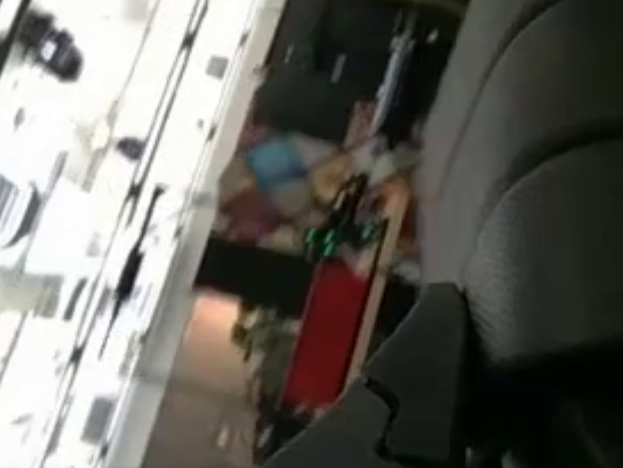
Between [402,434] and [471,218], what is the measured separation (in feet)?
0.166

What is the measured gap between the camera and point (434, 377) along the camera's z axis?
7.5 centimetres

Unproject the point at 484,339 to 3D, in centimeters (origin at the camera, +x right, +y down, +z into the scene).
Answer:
(2.1, 1.3, 8.9)

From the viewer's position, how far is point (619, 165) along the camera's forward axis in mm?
88

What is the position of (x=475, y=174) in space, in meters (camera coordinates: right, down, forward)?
(0.025, -0.009, 0.110)

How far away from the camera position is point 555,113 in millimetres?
99

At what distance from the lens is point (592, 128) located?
0.305ft

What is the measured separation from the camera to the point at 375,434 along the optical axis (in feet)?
0.211

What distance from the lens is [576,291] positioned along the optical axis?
0.271 feet

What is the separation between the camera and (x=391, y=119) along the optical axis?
3.213 m

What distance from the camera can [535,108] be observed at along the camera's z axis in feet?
0.336

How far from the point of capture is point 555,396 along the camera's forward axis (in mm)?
71

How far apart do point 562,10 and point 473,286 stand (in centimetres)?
4.5

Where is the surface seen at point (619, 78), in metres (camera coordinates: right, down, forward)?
(0.042, -0.021, 0.094)
